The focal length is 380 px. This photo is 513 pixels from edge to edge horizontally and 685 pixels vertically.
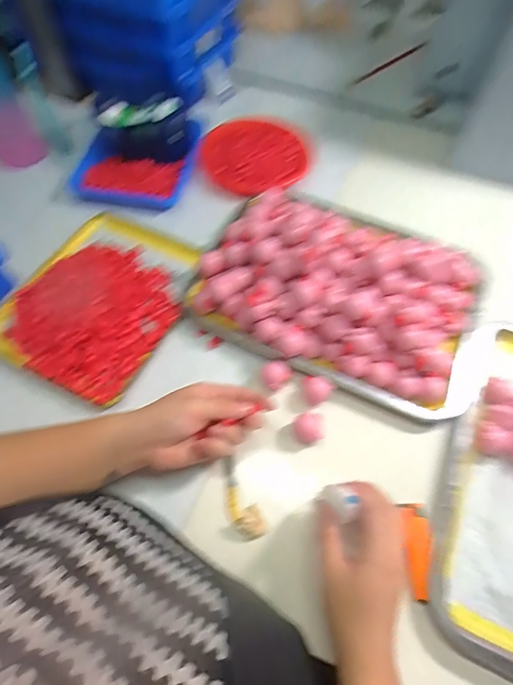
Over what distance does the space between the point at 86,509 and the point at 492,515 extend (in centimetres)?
37.7

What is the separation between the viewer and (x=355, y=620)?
0.966ft

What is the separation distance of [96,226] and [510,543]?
24.96 inches

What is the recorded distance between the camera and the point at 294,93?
716mm

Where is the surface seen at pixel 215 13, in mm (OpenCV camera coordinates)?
(-72, -574, 671)

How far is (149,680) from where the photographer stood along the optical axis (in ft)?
0.672

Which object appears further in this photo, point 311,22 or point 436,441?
point 311,22

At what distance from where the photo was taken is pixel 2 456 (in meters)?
0.341

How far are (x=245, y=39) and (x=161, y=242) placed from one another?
1.806 ft

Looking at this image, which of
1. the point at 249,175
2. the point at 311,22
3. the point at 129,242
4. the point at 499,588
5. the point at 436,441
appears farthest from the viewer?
the point at 311,22

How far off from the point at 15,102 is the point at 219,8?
39.7 cm

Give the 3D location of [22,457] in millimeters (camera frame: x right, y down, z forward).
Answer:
(-205, 101, 337)

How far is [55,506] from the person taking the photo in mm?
293

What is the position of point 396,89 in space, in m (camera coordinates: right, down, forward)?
(0.279, -0.504, 0.766)

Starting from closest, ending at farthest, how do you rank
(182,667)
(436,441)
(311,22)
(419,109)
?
(182,667), (436,441), (419,109), (311,22)

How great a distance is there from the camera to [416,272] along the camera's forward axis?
46.4cm

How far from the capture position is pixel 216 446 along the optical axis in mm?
366

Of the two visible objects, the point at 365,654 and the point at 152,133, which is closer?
the point at 365,654

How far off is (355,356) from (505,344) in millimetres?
208

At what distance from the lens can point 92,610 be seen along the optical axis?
0.228 meters

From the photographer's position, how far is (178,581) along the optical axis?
10.74 inches

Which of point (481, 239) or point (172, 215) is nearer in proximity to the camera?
point (172, 215)

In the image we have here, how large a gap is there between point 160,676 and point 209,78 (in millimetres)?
831
